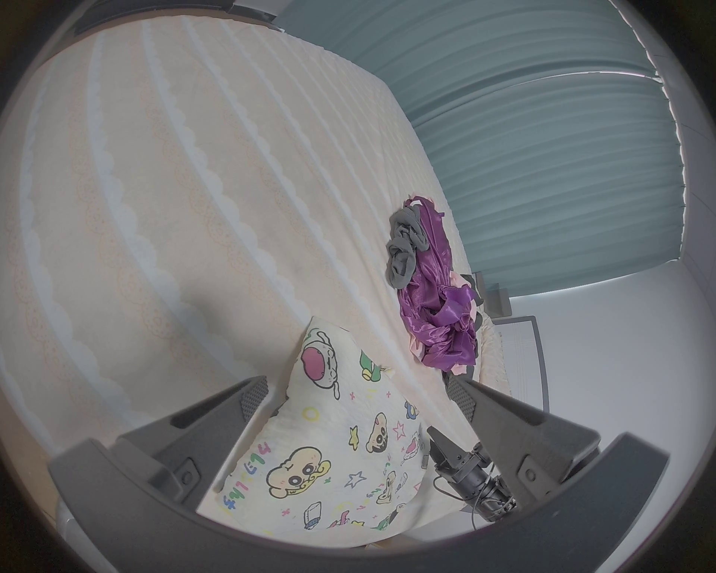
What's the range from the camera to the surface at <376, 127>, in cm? I'd say 43.2 centimeters.
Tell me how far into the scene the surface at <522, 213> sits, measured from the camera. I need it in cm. 112.5 centimeters or so.
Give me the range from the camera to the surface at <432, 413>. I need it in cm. Looks like 37.6 centimeters.
